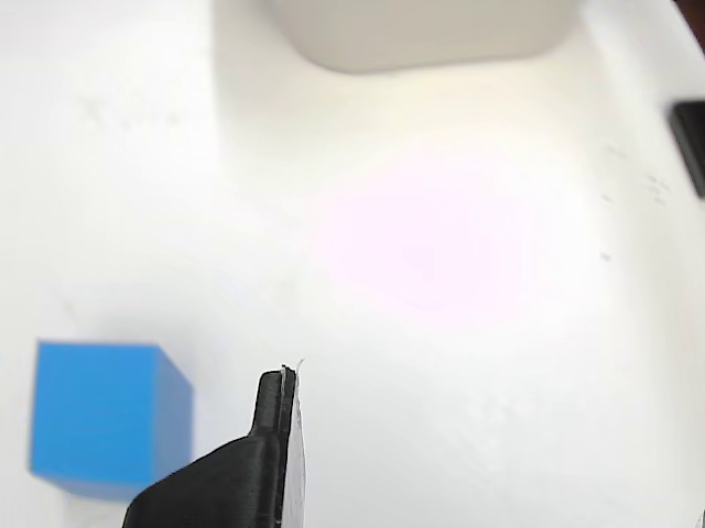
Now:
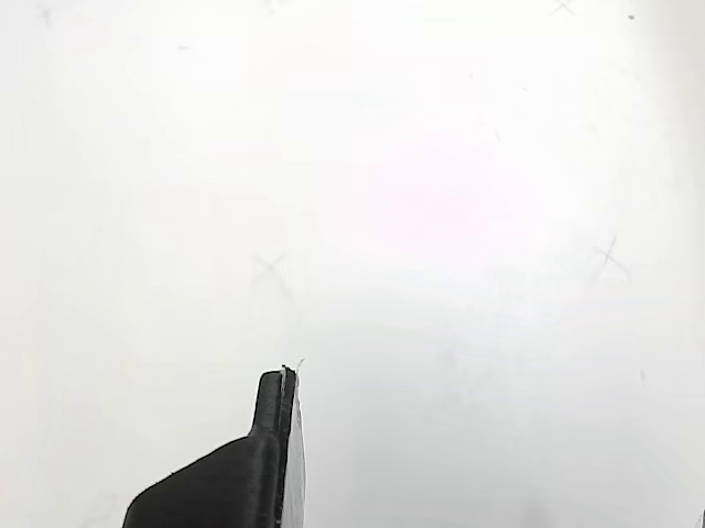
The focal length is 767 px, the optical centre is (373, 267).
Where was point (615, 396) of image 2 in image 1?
out of view
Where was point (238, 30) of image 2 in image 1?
[251, 327]
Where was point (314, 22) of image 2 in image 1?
[318, 315]
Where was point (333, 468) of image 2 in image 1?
out of view
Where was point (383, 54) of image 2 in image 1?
[384, 342]
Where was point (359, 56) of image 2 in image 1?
[363, 347]
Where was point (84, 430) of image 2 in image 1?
out of view
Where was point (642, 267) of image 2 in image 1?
[617, 495]
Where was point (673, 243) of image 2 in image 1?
[642, 469]
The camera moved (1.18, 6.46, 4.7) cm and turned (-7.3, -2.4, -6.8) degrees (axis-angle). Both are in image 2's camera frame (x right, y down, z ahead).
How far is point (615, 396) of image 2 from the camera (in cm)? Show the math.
Same point in image 1: out of view, so can't triangulate
Estimated depth ≈ 21.2 cm
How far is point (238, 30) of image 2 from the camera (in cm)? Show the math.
Same point in image 1: (251, 327)
Lens distortion: too large to triangulate
Estimated depth ≈ 25.3 cm
